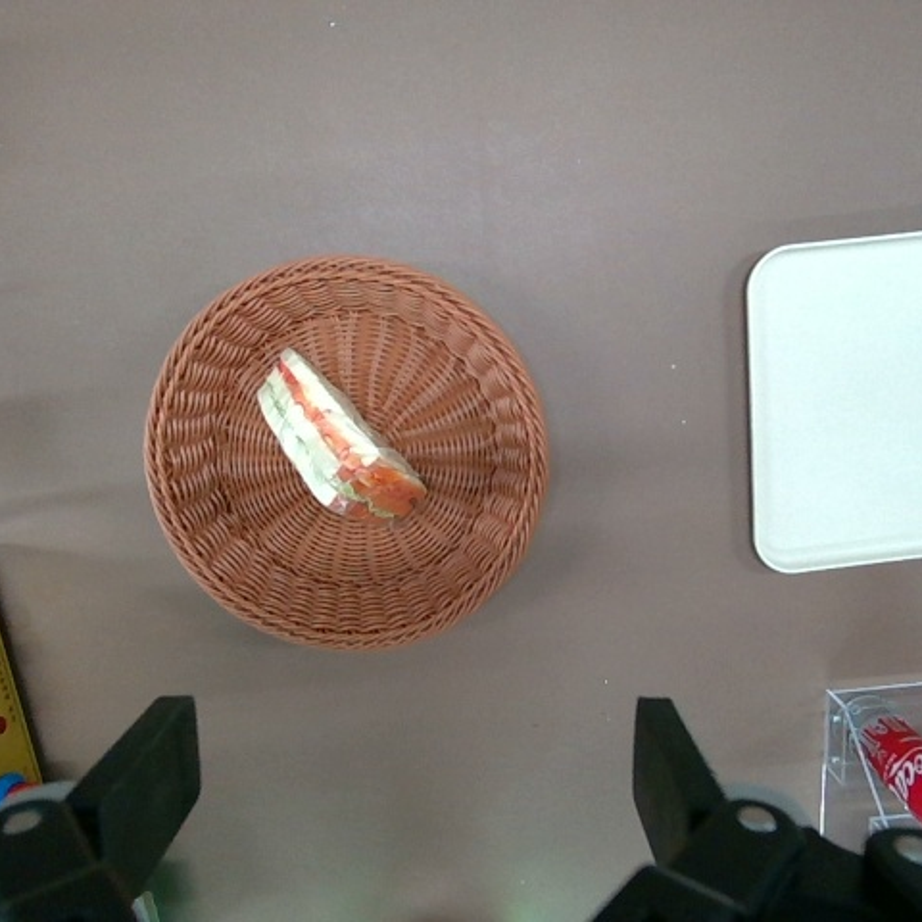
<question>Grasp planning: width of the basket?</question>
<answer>0.293 metres</answer>
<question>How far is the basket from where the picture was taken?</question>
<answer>0.588 metres</answer>
